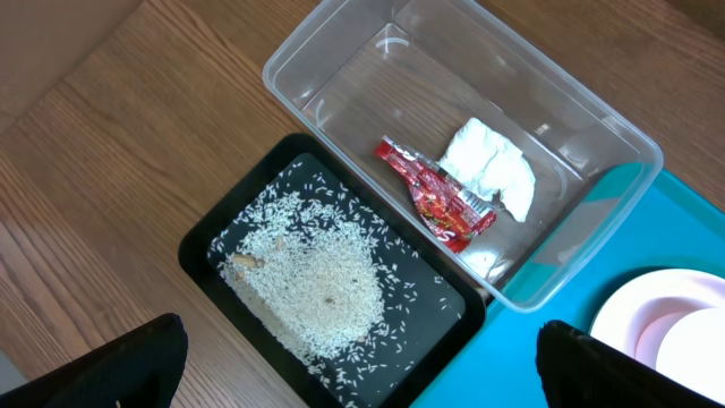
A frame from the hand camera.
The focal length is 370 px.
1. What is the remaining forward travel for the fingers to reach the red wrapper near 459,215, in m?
Still 0.250 metres.
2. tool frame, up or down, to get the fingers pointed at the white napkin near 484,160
To aim directly at the white napkin near 484,160, the end effector must shift, in its own frame, down.
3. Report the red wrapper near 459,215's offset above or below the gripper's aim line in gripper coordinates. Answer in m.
In the end effector's frame, the vertical correction needed to align with the red wrapper near 459,215 is 0.096 metres down.
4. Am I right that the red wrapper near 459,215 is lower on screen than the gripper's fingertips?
Nope.
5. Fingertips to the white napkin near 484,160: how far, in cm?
Estimated at 31.2 centimetres.
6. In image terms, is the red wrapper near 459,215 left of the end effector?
nope
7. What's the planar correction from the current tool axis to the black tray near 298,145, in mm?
To center the black tray near 298,145 on the tool axis, the gripper moves 74 millimetres left and 50 millimetres down.
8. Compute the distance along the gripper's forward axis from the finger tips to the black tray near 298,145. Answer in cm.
33.2 centimetres ahead.
